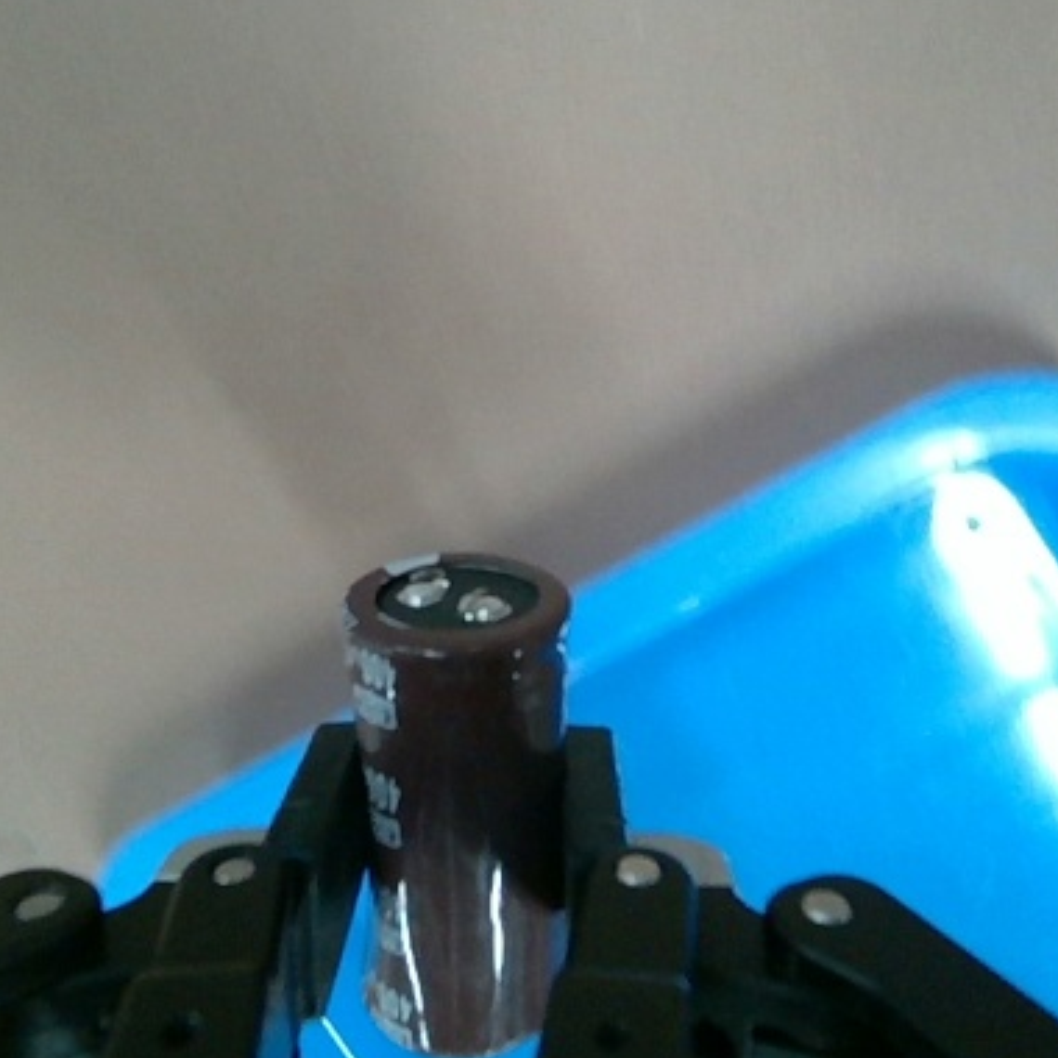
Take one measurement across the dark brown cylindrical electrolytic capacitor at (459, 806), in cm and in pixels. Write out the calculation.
Actual span ≈ 2.5 cm
Opposite edges: (371, 806), (558, 806)
Span in pixels = 558 − 371 = 187 px
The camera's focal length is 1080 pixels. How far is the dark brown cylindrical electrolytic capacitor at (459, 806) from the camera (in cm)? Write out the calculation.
Depth = focal length × actual span ÷ span in pixels = 1080 × 2.5 ÷ 187 = 14.4 cm
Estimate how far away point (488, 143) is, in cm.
23.4
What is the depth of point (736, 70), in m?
0.23
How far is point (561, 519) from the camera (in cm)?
24.8
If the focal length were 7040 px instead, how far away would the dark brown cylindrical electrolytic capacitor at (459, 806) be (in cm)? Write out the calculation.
Depth = focal length × actual span ÷ span in pixels = 7040 × 2.5 ÷ 187 = 94.1 cm
